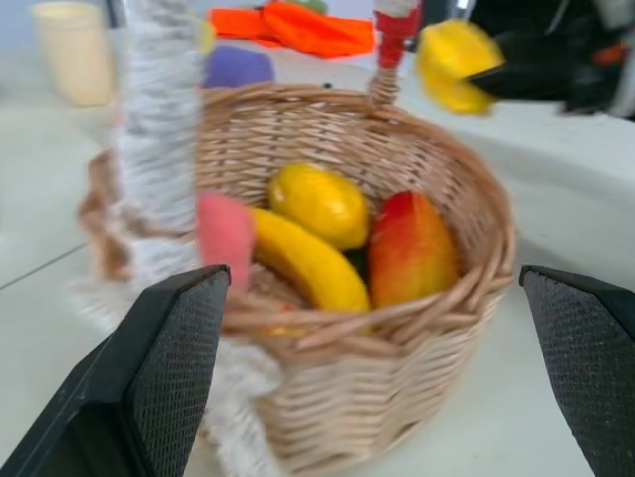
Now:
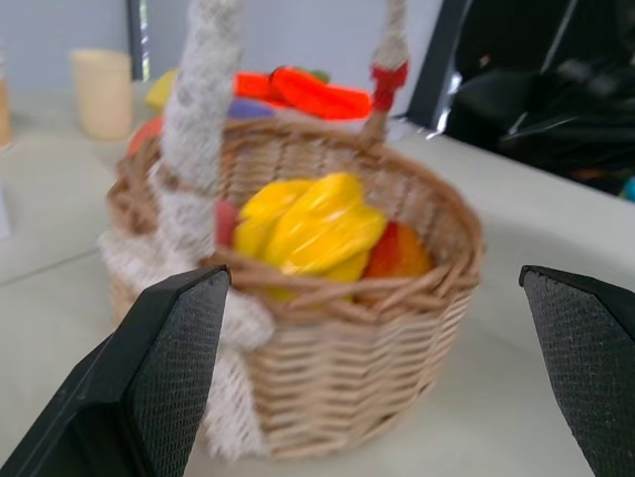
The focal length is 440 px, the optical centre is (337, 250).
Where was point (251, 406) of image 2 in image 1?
[265, 442]
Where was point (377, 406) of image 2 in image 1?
[401, 419]
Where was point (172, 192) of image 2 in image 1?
[141, 237]
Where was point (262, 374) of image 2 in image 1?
[273, 410]
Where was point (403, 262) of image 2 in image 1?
[421, 244]
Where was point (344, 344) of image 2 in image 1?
[362, 376]
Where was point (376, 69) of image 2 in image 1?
[380, 17]
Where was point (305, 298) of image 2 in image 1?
[315, 339]
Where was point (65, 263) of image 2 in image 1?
[57, 262]
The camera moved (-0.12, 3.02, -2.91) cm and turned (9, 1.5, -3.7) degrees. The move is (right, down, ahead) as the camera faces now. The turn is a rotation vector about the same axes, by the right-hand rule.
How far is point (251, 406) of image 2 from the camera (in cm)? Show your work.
In image 1: (265, 442)
Lens distortion: small
Without the rotation = (265, 442) rotated by (-9, -1.5, 3.7) degrees = (231, 526)
Parallax in y = 526 - 406 = 120 px
Pixels from centre = 526 - 250 = 276 px
Depth = (focal length * move down - pixels from centre * move ahead) / parallax = (440 * 3.02 - 276 * (-2.91)) / 120 = (1328.8 - (-803.16)) / 120 = 2131.96 / 120 = 17.8 cm
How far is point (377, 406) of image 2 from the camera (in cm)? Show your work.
In image 1: (401, 419)
Lens distortion: small
Without the rotation = (401, 419) rotated by (-9, -1.5, 3.7) degrees = (380, 507)
Parallax in y = 507 - 406 = 101 px
Pixels from centre = 507 - 250 = 257 px
Depth = (focal length * move down - pixels from centre * move ahead) / parallax = (440 * 3.02 - 257 * (-2.91)) / 101 = (1328.8 - (-747.87)) / 101 = 2076.67 / 101 = 20.6 cm
